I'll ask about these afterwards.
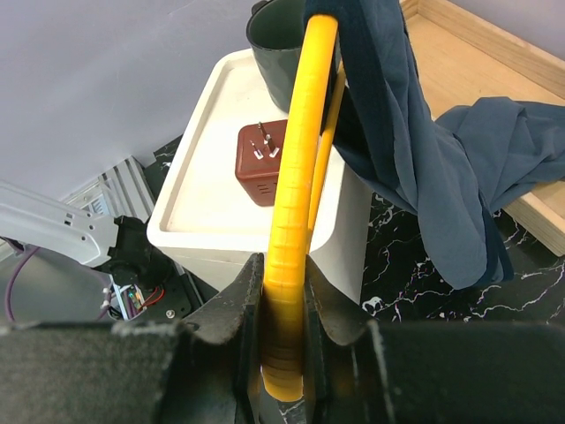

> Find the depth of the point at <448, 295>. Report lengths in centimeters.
About 48.4 cm.
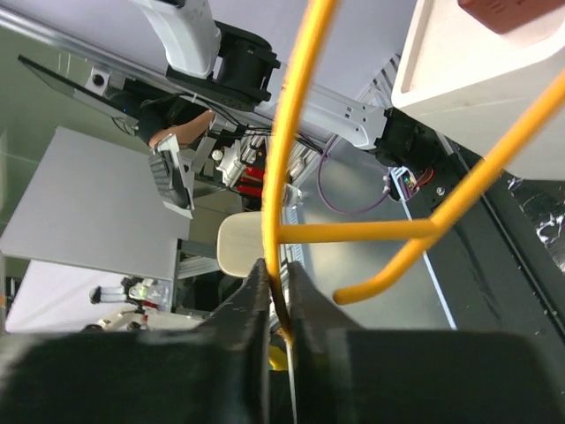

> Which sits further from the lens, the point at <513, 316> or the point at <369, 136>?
The point at <369, 136>.
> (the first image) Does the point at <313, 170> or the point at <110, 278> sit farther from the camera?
The point at <110, 278>.
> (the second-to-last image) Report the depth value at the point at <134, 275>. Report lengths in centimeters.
About 49.8 cm.
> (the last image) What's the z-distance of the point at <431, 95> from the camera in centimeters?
About 32.2 cm.
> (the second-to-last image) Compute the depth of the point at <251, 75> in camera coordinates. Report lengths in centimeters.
About 43.3 cm.
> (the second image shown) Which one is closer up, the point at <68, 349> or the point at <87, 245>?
The point at <68, 349>.
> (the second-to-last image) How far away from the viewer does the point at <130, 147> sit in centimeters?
About 76.1 cm.
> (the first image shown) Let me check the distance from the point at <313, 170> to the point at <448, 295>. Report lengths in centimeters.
About 45.4 cm.
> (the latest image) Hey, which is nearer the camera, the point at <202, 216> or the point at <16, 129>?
The point at <16, 129>.
